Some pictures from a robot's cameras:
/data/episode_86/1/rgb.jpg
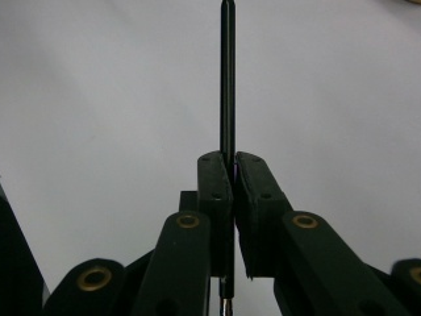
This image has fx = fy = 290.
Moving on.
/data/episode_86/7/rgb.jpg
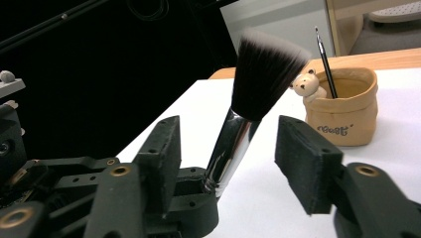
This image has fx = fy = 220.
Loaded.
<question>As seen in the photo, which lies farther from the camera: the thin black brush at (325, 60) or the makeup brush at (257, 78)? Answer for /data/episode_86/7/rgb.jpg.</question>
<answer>the thin black brush</answer>
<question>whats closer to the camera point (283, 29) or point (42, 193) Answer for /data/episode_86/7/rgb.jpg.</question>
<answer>point (42, 193)</answer>
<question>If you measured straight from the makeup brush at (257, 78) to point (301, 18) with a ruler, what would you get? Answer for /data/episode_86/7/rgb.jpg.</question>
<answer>around 152.2 cm</answer>
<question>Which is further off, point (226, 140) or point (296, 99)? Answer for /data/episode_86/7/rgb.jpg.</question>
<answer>point (296, 99)</answer>
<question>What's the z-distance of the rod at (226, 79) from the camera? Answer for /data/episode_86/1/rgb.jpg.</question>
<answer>around 9.0 cm</answer>
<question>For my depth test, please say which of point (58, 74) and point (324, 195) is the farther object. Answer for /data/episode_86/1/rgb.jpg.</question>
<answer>point (58, 74)</answer>
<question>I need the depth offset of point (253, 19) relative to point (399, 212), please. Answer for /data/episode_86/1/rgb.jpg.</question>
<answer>around 5.1 cm</answer>
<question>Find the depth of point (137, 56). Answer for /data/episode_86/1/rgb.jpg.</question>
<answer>around 22.6 cm</answer>
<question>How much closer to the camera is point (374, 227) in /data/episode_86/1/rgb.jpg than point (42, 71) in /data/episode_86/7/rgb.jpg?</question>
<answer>84.1 cm</answer>
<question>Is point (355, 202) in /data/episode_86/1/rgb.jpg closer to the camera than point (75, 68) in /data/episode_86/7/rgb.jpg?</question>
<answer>yep</answer>
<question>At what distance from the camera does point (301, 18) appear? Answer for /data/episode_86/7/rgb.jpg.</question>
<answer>around 135.4 cm</answer>
